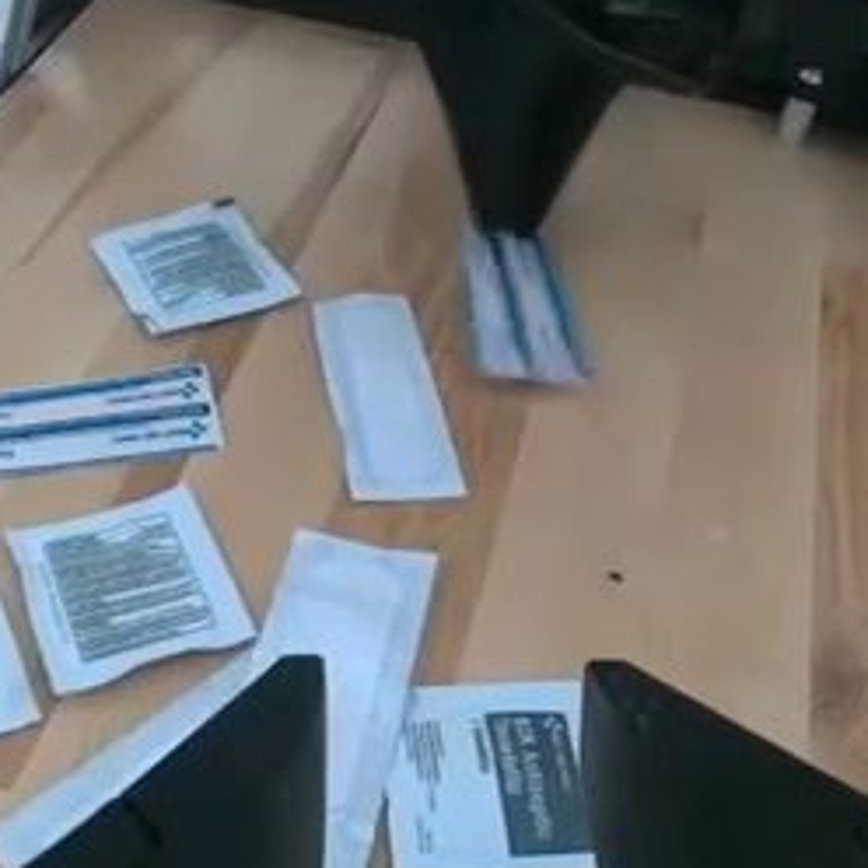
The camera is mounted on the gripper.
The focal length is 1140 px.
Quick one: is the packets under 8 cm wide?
yes
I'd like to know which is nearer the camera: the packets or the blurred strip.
the packets
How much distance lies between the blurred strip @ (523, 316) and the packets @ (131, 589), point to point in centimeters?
approximately 16.5 cm
